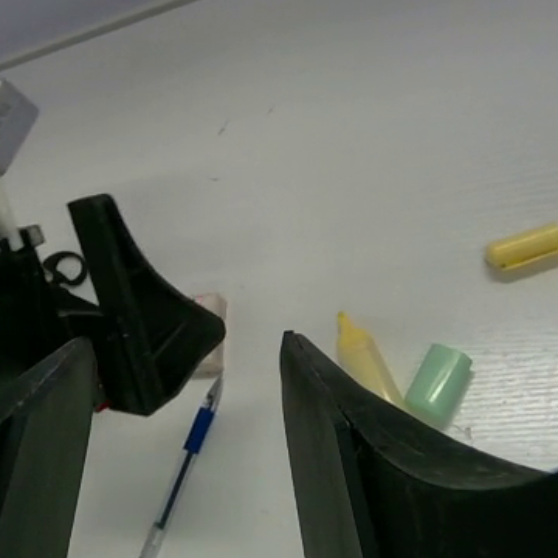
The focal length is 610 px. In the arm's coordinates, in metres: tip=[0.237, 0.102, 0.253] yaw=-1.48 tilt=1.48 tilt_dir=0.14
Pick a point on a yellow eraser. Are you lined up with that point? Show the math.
Yellow eraser: at (537, 244)
Going straight down, the gripper lands at: (391, 529)
Error right in the picture ≈ 0.111 m
Error up in the picture ≈ 0.140 m
Picture right, in the arm's axes = (cos(yaw), sin(yaw)) = (cos(-1.48), sin(-1.48)) = (0.091, -0.996)
Picture up, in the arm's axes = (-sin(yaw), cos(yaw)) = (0.996, 0.091)
Move = error right · picture right + error up · picture up = 0.111 · (0.091, -0.996) + 0.140 · (0.996, 0.091) = (0.150, -0.098) m
New position = tip + move = (0.237, 0.102) + (0.150, -0.098) = (0.387, 0.004) m
Length of the move = √(0.150² + (-0.098)²) = 0.179 m
Lined up (within 0.02 m)? 0.179 ≥ 0.02, so no
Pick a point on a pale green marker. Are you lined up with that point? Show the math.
Pale green marker: at (433, 397)
Going straight down, the gripper lands at: (391, 529)
Error right in the picture ≈ 0.037 m
Error up in the picture ≈ 0.062 m
Picture right, in the arm's axes = (cos(yaw), sin(yaw)) = (cos(-1.48), sin(-1.48)) = (0.091, -0.996)
Picture up, in the arm's axes = (-sin(yaw), cos(yaw)) = (0.996, 0.091)
Move = error right · picture right + error up · picture up = 0.037 · (0.091, -0.996) + 0.062 · (0.996, 0.091) = (0.065, -0.031) m
New position = tip + move = (0.237, 0.102) + (0.065, -0.031) = (0.302, 0.071) m
Length of the move = √(0.065² + (-0.031)²) = 0.072 m
Lined up (within 0.02 m)? 0.072 ≥ 0.02, so no
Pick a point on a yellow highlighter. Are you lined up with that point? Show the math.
Yellow highlighter: at (357, 352)
Going straight down, the gripper lands at: (391, 529)
Error right in the picture ≈ -0.001 m
Error up in the picture ≈ 0.098 m
Picture right, in the arm's axes = (cos(yaw), sin(yaw)) = (cos(-1.48), sin(-1.48)) = (0.091, -0.996)
Picture up, in the arm's axes = (-sin(yaw), cos(yaw)) = (0.996, 0.091)
Move = error right · picture right + error up · picture up = -0.001 · (0.091, -0.996) + 0.098 · (0.996, 0.091) = (0.098, 0.010) m
New position = tip + move = (0.237, 0.102) + (0.098, 0.010) = (0.335, 0.112) m
Length of the move = √(0.098² + 0.010²) = 0.099 m
Lined up (within 0.02 m)? 0.099 ≥ 0.02, so no
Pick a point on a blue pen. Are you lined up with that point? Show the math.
Blue pen: at (202, 422)
Going straight down, the gripper lands at: (391, 529)
Error right in the picture ≈ -0.107 m
Error up in the picture ≈ 0.073 m
Picture right, in the arm's axes = (cos(yaw), sin(yaw)) = (cos(-1.48), sin(-1.48)) = (0.091, -0.996)
Picture up, in the arm's axes = (-sin(yaw), cos(yaw)) = (0.996, 0.091)
Move = error right · picture right + error up · picture up = -0.107 · (0.091, -0.996) + 0.073 · (0.996, 0.091) = (0.063, 0.113) m
New position = tip + move = (0.237, 0.102) + (0.063, 0.113) = (0.300, 0.215) m
Length of the move = √(0.063² + 0.113²) = 0.129 m
Lined up (within 0.02 m)? 0.129 ≥ 0.02, so no
